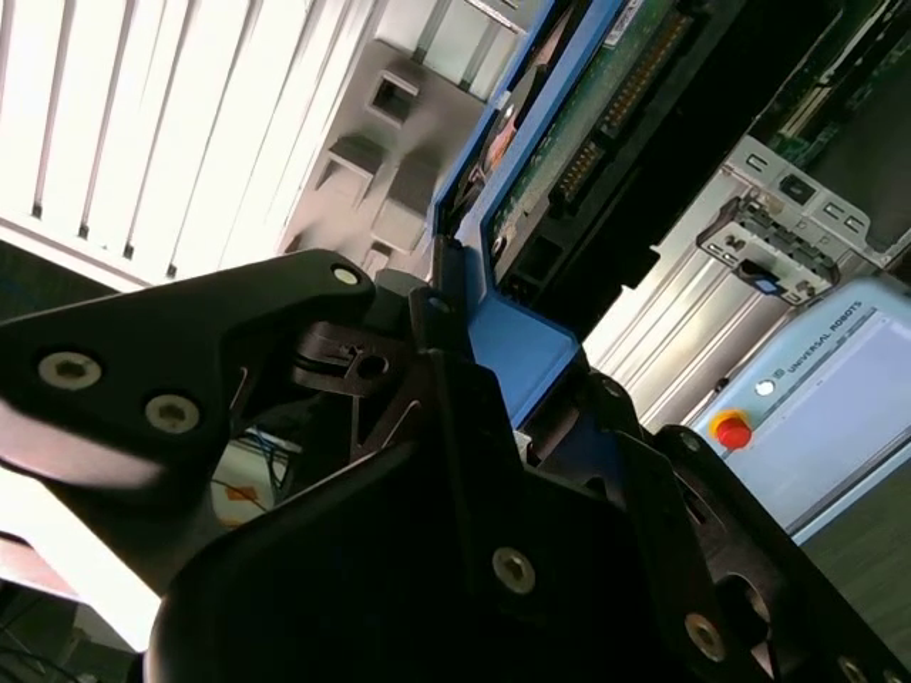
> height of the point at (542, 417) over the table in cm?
35.1 centimetres.
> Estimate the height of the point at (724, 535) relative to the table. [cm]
38.3 centimetres.
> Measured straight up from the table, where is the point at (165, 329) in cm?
39.4 centimetres.
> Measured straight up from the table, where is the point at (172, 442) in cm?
41.2 centimetres.
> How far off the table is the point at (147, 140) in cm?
0.0 centimetres.
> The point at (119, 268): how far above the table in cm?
0.0 centimetres.
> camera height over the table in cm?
46.2 centimetres.
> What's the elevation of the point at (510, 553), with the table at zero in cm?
41.3 centimetres.
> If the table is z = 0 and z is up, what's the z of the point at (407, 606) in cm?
42.1 centimetres.
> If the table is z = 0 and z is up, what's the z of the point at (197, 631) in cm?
43.0 centimetres.
